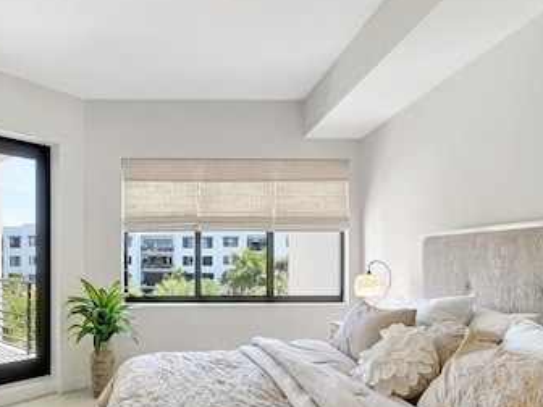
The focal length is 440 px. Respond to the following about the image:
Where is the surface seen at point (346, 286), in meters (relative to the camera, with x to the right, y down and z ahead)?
(0.69, 0.83, 4.45)

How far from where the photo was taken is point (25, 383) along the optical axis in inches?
128

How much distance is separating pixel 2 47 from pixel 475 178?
3.16 meters

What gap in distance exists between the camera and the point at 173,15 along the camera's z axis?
2732 mm

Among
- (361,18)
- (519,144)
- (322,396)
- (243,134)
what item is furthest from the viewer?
(243,134)

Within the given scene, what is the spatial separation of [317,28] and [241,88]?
1.09m

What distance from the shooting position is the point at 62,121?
12.3 ft

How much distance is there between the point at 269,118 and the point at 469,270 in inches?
92.9

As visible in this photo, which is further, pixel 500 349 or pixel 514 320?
pixel 514 320

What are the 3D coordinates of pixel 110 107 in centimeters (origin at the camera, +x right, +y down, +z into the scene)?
(-152, -89, 403)

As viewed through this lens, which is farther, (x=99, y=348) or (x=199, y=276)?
(x=199, y=276)

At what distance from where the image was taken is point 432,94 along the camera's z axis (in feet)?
10.8

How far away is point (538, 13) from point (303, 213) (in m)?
2.38

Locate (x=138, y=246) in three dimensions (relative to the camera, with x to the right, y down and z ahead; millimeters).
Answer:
(-1301, 413, 4091)

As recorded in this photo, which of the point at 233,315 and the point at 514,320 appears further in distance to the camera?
the point at 233,315

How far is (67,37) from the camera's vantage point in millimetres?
2872

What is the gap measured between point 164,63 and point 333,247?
2391 mm

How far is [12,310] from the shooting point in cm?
332

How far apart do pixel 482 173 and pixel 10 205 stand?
134 inches

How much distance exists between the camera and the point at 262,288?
4306 mm

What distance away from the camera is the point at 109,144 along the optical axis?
13.1 ft

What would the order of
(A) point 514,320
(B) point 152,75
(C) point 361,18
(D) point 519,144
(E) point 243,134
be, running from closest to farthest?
1. (A) point 514,320
2. (D) point 519,144
3. (C) point 361,18
4. (B) point 152,75
5. (E) point 243,134

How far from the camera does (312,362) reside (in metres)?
2.21
